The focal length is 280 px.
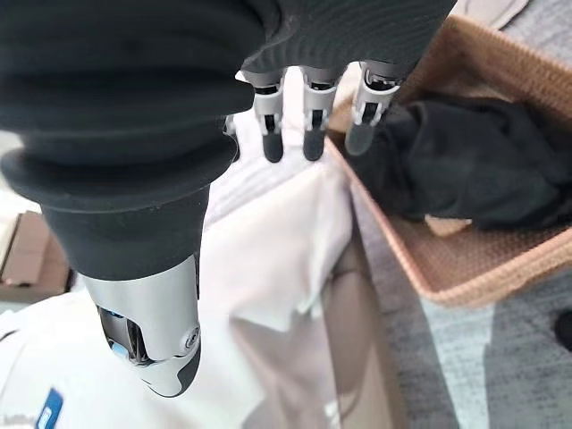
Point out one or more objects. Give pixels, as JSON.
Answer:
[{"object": "black clothes", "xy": [483, 169]}]

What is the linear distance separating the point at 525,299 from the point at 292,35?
0.56m

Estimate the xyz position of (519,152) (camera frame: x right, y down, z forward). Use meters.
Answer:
(0.319, -0.099, 0.363)

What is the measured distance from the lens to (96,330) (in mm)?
413

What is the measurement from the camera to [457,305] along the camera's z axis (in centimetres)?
33.7

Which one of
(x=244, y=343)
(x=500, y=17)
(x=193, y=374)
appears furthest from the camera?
(x=500, y=17)

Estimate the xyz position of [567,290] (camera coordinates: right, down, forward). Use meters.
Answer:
(0.442, 0.094, 0.416)

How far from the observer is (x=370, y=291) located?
421mm

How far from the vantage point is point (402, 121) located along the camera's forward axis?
44.2cm

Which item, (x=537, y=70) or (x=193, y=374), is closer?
(x=193, y=374)

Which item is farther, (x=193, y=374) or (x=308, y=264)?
(x=308, y=264)

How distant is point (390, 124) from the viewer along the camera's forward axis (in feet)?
1.47

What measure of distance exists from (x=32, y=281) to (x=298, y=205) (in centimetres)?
186.7

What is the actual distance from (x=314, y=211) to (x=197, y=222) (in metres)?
0.39

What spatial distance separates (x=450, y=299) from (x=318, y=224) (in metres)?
0.19

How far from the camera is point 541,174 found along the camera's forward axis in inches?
13.65

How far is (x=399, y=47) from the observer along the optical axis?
10.1 cm

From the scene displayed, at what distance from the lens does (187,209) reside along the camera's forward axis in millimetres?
62
